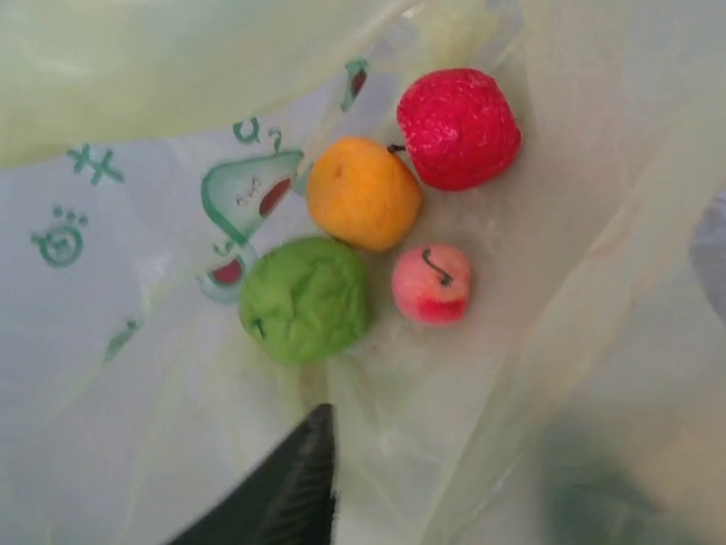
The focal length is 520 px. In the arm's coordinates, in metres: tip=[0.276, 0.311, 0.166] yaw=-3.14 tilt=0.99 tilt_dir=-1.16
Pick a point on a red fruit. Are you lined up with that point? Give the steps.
Red fruit: pixel (460, 129)
Going straight down, the gripper lands at: (628, 454)
Offset right in the image ≈ -0.046 m
Offset up in the image ≈ 0.149 m
Image right, in the arm's axes = (cos(yaw), sin(yaw)) = (cos(-3.14), sin(-3.14)) = (-1.000, -0.002)
Image up, in the arm's axes = (-sin(yaw), cos(yaw)) = (0.002, -1.000)
Move = offset right × image right + offset up × image up = -0.046 × (-1.000, -0.002) + 0.149 × (0.002, -1.000) = (0.046, -0.149) m
New position = tip + move = (0.276, 0.311) + (0.046, -0.149) = (0.322, 0.162) m
Distance to move = √(0.046² + (-0.149)²) = 0.156 m
Lined up (within 0.02 m)? 0.156 ≥ 0.02, so no
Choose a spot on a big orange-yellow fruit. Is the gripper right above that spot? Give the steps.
Big orange-yellow fruit: pixel (363, 192)
Going straight down, the gripper lands at: (628, 454)
Offset right in the image ≈ -0.103 m
Offset up in the image ≈ 0.129 m
Image right, in the arm's axes = (cos(yaw), sin(yaw)) = (cos(-3.14), sin(-3.14)) = (-1.000, -0.002)
Image up, in the arm's axes = (-sin(yaw), cos(yaw)) = (0.002, -1.000)
Move = offset right × image right + offset up × image up = -0.103 × (-1.000, -0.002) + 0.129 × (0.002, -1.000) = (0.103, -0.129) m
New position = tip + move = (0.276, 0.311) + (0.103, -0.129) = (0.379, 0.182) m
Distance to move = √(0.103² + (-0.129)²) = 0.165 m
Lined up (within 0.02 m)? 0.165 ≥ 0.02, so no
